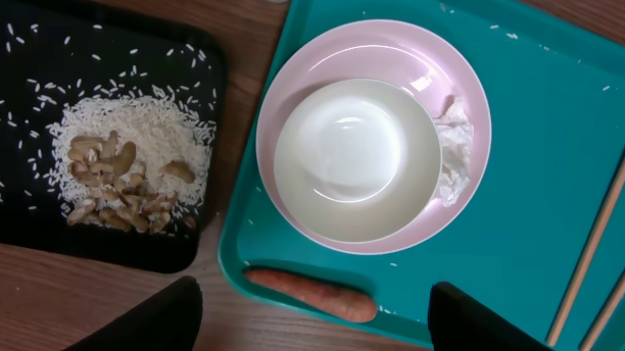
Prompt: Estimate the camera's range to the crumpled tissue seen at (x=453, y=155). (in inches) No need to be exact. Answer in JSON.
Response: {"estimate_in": 10}

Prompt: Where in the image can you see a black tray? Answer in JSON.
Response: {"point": [31, 228]}

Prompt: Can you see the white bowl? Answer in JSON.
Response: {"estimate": true}

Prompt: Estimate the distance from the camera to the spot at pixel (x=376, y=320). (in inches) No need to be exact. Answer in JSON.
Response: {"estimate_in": 12}

